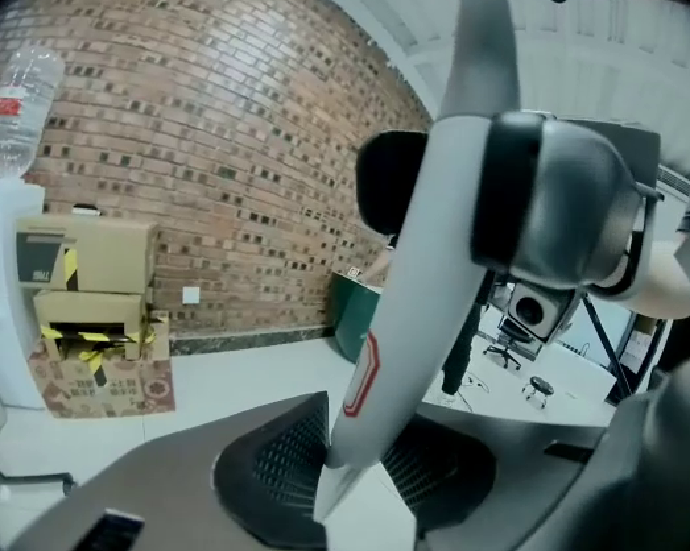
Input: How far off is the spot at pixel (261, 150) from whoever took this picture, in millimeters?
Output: 897 millimeters
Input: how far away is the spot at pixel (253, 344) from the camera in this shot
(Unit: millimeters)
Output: 1226 millimeters
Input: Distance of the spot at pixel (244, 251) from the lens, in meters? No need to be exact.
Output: 1.03 meters
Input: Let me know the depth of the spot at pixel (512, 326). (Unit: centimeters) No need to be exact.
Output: 237 centimeters
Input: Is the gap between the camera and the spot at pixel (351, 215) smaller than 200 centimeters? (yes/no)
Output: yes
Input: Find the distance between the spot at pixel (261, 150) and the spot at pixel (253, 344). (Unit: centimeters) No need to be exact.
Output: 117 centimeters
